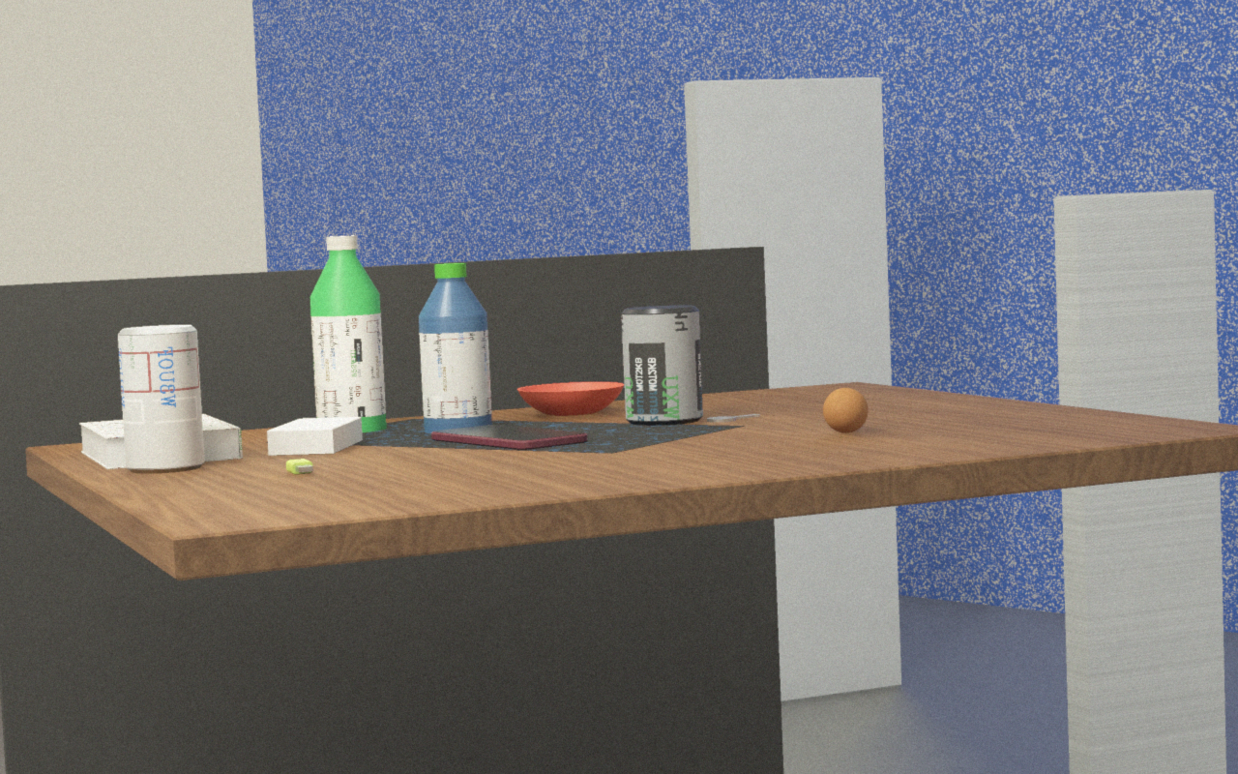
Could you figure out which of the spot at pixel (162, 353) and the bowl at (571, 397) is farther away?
the bowl at (571, 397)

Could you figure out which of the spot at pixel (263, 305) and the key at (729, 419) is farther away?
the spot at pixel (263, 305)

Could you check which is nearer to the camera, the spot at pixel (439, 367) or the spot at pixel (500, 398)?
the spot at pixel (439, 367)

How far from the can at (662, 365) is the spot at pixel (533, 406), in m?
~0.21 meters

